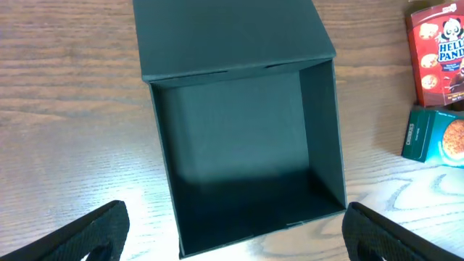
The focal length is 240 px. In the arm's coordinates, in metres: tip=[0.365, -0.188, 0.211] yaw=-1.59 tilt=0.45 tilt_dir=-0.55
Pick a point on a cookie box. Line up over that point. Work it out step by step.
Cookie box: pixel (435, 138)
Going straight down, the gripper lands at: (192, 145)
Gap right in the image ≈ 0.345 m
Gap up in the image ≈ 0.010 m
Image right, in the arm's axes = (cos(yaw), sin(yaw)) = (cos(-1.59), sin(-1.59)) = (-0.019, -1.000)
Image up, in the arm's axes = (-sin(yaw), cos(yaw)) = (1.000, -0.019)
Move = gap right × image right + gap up × image up = 0.345 × (-0.019, -1.000) + 0.010 × (1.000, -0.019) = (0.003, -0.345) m
New position = tip + move = (0.365, -0.188) + (0.003, -0.345) = (0.368, -0.533) m
Length of the move = √(0.003² + (-0.345)²) = 0.345 m
Lined up before moving (within 0.02 m)? 0.345 ≥ 0.02, so no
